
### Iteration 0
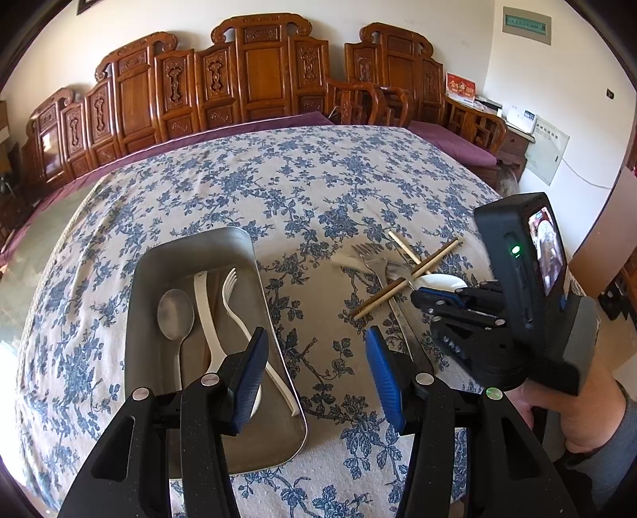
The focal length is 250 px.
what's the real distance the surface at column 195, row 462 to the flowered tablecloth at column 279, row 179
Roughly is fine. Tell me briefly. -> Estimated: 0.41 metres.
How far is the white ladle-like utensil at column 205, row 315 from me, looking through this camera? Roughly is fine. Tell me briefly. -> Roughly 0.20 metres.

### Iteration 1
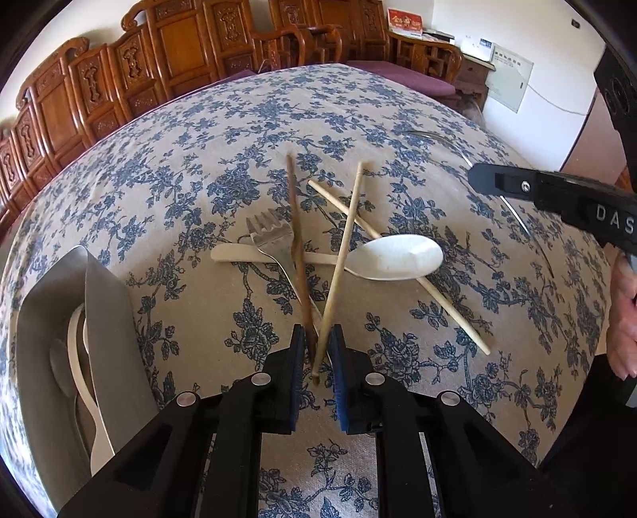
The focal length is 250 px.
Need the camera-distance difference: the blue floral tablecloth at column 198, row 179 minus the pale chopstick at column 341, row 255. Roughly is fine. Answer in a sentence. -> It's 0.06 metres deeper.
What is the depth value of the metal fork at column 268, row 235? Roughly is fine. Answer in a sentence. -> It's 0.16 metres away.
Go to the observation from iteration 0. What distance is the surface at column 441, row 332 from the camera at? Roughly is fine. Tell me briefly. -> Roughly 0.15 metres from the viewpoint.
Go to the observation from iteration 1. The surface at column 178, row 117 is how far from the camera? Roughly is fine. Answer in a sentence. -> The surface at column 178, row 117 sits about 0.34 metres away.

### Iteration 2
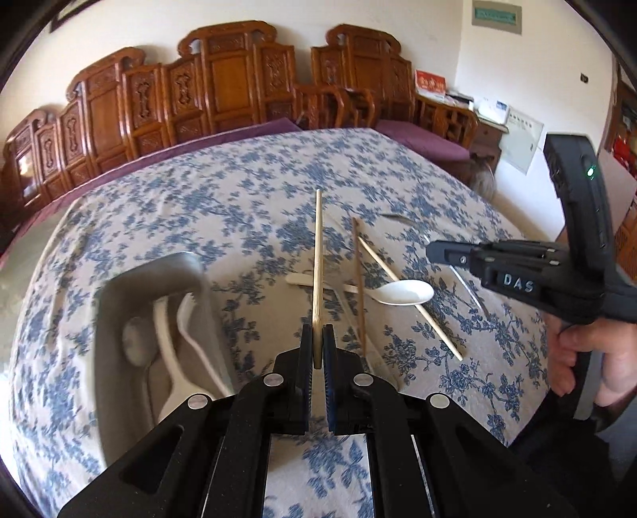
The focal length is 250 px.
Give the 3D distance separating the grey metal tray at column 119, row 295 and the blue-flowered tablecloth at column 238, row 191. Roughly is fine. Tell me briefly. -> Close to 0.27 metres.
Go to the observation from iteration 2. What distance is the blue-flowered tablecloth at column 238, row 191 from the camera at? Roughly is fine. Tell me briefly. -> 0.40 metres, roughly.
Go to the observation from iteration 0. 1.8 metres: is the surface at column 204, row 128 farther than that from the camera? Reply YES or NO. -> NO.
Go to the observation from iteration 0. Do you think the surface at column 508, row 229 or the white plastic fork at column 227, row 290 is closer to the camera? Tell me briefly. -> The surface at column 508, row 229, I think.
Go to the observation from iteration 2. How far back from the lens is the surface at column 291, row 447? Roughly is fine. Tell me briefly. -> Depth: 0.15 metres.
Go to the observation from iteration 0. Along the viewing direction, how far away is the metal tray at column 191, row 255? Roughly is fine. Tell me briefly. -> 0.23 metres from the camera.
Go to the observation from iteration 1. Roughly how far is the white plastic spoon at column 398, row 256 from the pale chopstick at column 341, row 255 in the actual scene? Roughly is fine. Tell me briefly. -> ~0.04 metres
